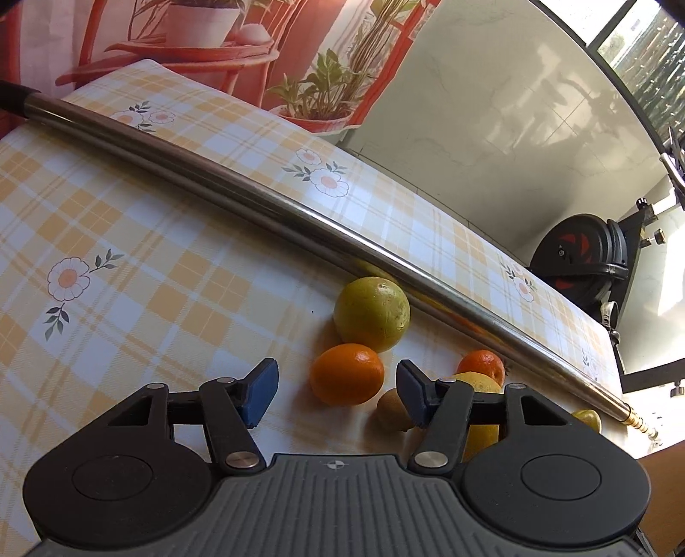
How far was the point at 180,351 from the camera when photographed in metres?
0.16

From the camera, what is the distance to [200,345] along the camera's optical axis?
163mm

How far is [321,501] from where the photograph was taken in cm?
4.9

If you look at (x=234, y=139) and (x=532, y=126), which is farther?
(x=532, y=126)

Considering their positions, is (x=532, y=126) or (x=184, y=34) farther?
(x=532, y=126)

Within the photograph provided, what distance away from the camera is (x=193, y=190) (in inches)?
7.98

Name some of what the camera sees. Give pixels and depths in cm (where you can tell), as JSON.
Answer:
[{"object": "small brownish fruit", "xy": [392, 409], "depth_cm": 17.4}, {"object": "pole", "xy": [214, 172], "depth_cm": 19.9}, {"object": "yellow fruit", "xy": [480, 384]}, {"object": "orange", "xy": [347, 375], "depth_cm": 16.1}]

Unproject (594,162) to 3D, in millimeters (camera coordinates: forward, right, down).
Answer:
(967, 1123, -559)

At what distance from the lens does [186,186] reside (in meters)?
0.20

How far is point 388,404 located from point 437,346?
0.08 meters

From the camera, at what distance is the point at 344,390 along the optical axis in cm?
16.2

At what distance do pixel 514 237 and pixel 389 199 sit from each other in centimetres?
134.8

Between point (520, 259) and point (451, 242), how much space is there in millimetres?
1392

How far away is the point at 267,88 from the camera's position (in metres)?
0.63

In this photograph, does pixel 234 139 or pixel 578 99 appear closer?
pixel 234 139

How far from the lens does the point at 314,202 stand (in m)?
0.26

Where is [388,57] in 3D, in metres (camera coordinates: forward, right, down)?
(0.767, 0.156, -0.699)

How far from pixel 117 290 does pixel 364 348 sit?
0.481ft
